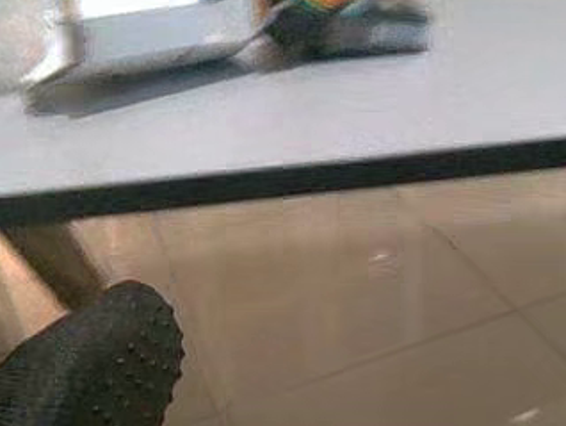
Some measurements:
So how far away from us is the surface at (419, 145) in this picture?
approximately 316mm

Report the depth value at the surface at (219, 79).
approximately 410mm

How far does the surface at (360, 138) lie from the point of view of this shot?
approximately 331mm

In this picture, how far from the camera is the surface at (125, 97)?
approximately 402mm

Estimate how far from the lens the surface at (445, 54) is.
approximately 411mm

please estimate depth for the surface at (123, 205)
approximately 322mm

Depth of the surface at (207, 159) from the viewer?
approximately 330mm

